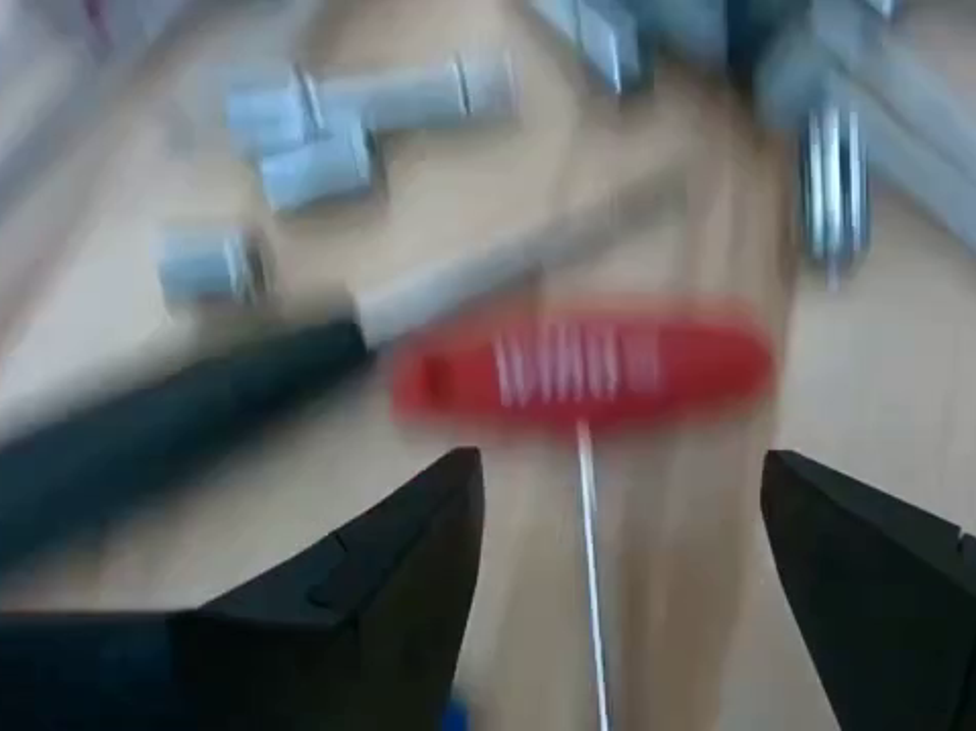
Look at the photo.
Q: Which way in the image would the red T-handle key near (587, 373) need to slide to cover the black screwdriver handle near (88, 467), left or right?
A: left
Q: A curtain drawn sideways across the camera's view hides the black screwdriver handle near (88, 467) sooner than the red T-handle key near (587, 373). Was it drawn from the right or left?
A: left
